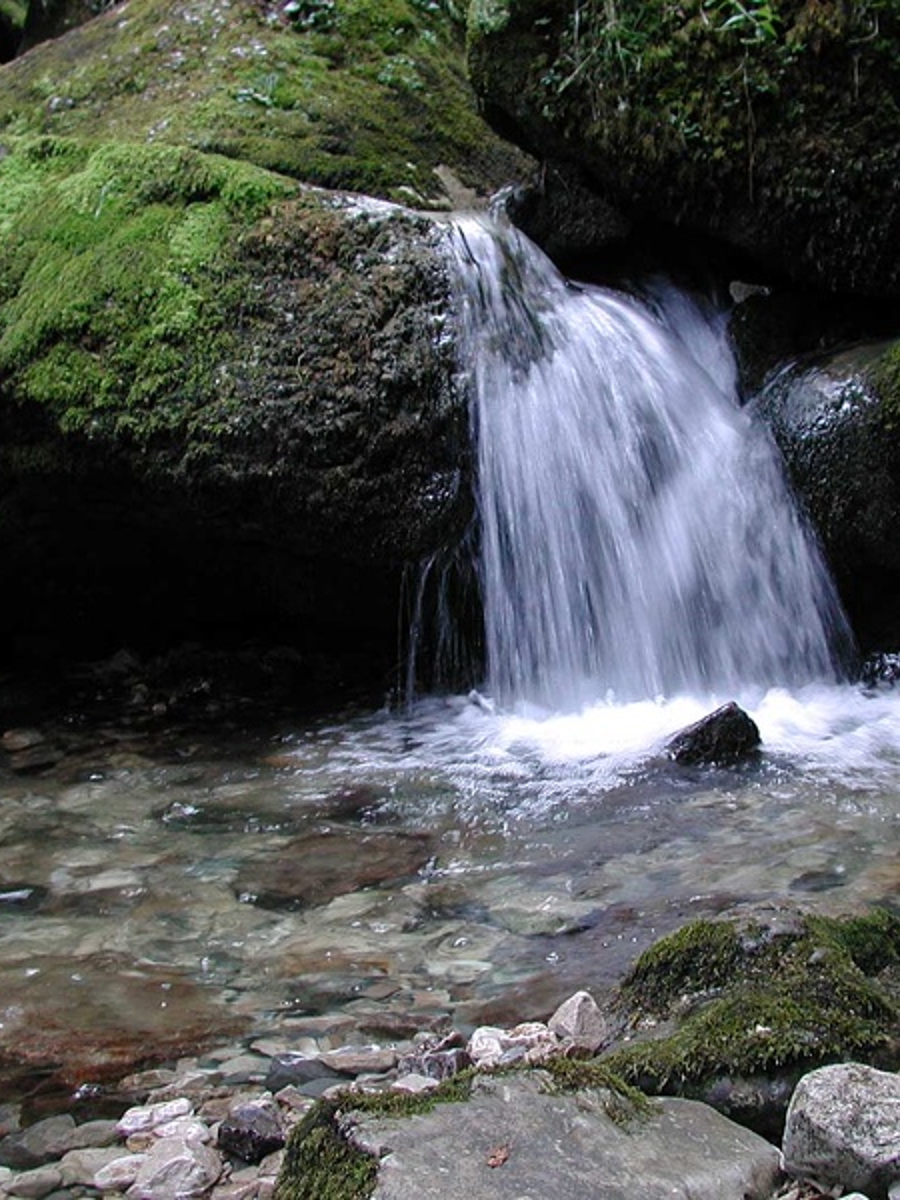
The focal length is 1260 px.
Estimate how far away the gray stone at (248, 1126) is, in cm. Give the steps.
Opposite edges: (216, 1130), (288, 1130)
Real size ≈ 16.1 cm
Size in the image = 288 - 216 = 72 px
Distance = focal length · real size / size in the image = 1260 · 16.1 / 72 = 281.8 cm
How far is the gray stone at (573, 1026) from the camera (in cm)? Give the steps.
Opposite edges: (562, 1002), (597, 1051)
Real size ≈ 15.8 cm
Size in the image = √((597 - 562)² + (1051 - 1002)²) = 60 px
Distance = focal length · real size / size in the image = 1260 · 15.8 / 60 = 331.8 cm
